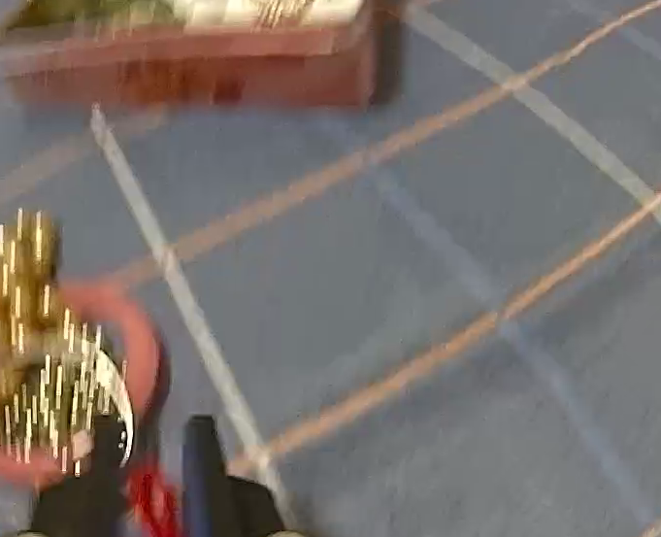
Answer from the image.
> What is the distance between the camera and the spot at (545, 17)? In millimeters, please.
301 millimeters
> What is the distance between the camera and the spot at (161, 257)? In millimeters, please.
223 millimeters
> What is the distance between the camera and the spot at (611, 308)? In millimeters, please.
193 millimeters
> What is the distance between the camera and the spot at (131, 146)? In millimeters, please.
265 millimeters
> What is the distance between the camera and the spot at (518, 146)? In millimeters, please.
246 millimeters
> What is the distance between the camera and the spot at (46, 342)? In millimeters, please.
184 millimeters
